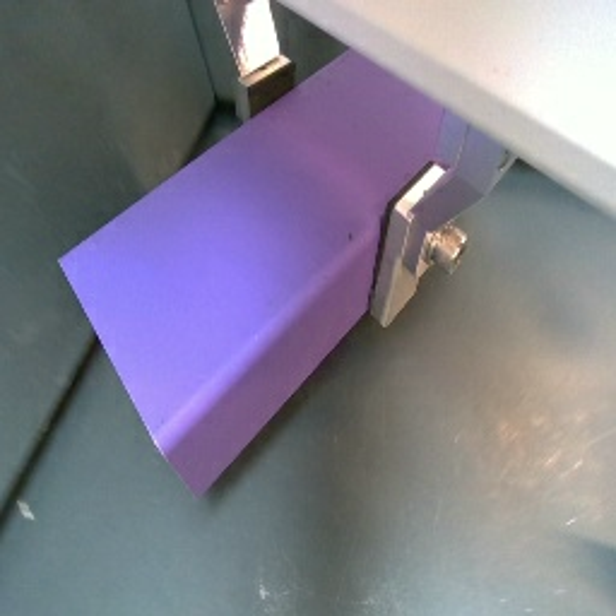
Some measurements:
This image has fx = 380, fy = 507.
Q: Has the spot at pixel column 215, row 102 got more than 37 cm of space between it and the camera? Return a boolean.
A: false
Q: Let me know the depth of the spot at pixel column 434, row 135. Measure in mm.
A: The depth is 142 mm.
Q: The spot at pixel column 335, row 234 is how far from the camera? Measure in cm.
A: Around 12 cm.
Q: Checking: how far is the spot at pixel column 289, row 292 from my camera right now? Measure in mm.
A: The camera is 112 mm from the spot at pixel column 289, row 292.
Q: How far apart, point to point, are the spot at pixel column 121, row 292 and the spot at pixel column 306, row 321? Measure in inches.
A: 2 in or so.
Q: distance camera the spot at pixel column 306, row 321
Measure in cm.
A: Roughly 12 cm from the viewpoint.
